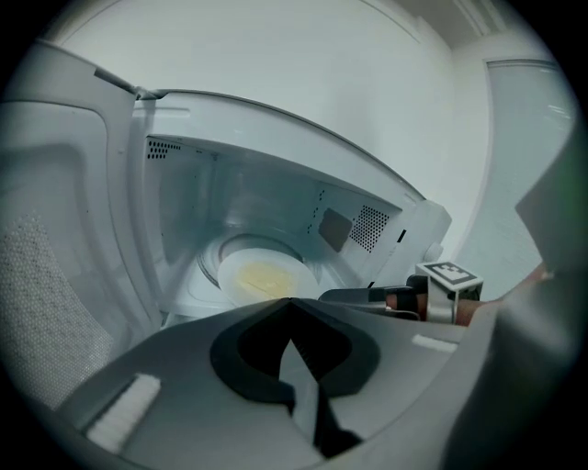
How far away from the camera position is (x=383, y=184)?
131mm

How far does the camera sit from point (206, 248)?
0.237 metres

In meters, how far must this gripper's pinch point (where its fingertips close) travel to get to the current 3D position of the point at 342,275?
0.168

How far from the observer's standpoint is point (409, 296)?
0.108 meters

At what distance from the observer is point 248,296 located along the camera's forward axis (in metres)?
0.166

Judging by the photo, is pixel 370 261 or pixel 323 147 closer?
pixel 323 147

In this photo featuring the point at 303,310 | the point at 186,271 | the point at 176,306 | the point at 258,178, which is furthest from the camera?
the point at 258,178

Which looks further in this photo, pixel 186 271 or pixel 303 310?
pixel 186 271

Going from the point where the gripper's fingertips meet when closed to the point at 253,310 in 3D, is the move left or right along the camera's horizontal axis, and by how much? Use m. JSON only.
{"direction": "left", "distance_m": 0.034}

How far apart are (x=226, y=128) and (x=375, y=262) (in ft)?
0.806

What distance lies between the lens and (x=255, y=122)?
79 millimetres

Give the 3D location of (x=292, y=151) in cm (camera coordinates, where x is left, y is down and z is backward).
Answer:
(0.1, -6.3, -9.6)

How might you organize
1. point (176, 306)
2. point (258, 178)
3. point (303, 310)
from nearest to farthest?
point (303, 310)
point (176, 306)
point (258, 178)

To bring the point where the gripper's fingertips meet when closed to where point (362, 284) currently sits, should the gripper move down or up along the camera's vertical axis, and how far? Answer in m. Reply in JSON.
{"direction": "down", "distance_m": 0.033}

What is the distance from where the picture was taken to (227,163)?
285mm

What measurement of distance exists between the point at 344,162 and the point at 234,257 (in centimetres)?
19.6

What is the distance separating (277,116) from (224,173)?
270 mm

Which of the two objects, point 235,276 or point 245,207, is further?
point 245,207

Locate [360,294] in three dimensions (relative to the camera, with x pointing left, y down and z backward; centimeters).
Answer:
(-7.5, 6.8, -14.0)

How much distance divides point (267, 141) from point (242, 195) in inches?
10.58

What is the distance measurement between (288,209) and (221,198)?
0.584ft

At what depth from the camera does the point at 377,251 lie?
19.5 cm

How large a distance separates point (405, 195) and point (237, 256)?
0.258m

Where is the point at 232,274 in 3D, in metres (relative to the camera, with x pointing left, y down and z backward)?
(0.085, 0.056, -0.180)

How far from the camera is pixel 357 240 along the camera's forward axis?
23.4 cm

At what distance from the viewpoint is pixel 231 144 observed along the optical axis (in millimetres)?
83

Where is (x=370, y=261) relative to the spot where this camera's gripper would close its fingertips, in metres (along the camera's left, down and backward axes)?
(-0.114, -0.010, -0.093)
